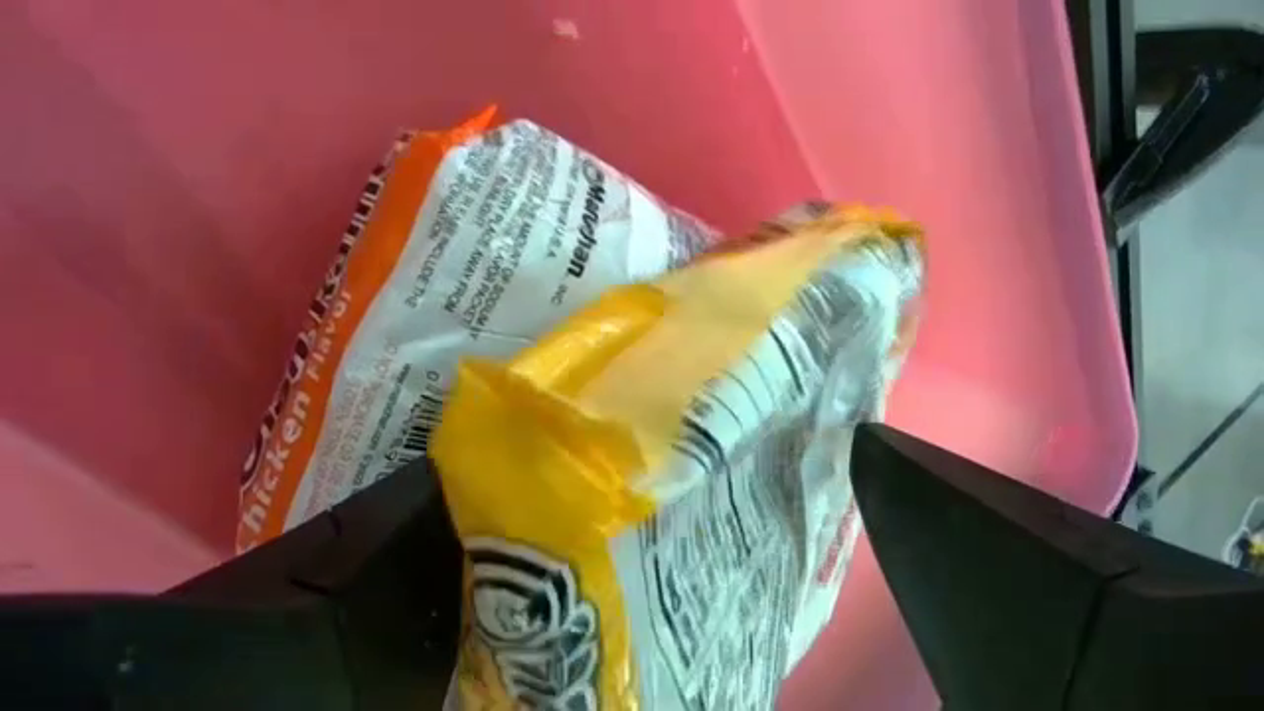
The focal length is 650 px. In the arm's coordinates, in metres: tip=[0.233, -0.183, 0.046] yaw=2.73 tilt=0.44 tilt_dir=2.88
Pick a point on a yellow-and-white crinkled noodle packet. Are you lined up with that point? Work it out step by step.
Yellow-and-white crinkled noodle packet: at (690, 455)
Spot straight below the gripper: (690, 460)
Offset right in the picture: about -0.017 m
Offset up in the picture: about 0.017 m
Picture right, in the arm's axes = (cos(yaw), sin(yaw)) = (cos(2.73), sin(2.73)) = (-0.916, 0.400)
Picture up, in the arm's axes = (-sin(yaw), cos(yaw)) = (-0.400, -0.916)
Move = offset right * picture right + offset up * picture up = -0.017 * (-0.916, 0.400) + 0.017 * (-0.400, -0.916) = (0.009, -0.022) m
New position = tip + move = (0.233, -0.183) + (0.009, -0.022) = (0.242, -0.205) m
Distance to move = sqrt(0.009^2 + (-0.022)^2) = 0.024 m
Lined up (within 0.02 m)? 0.024 >= 0.02, so no
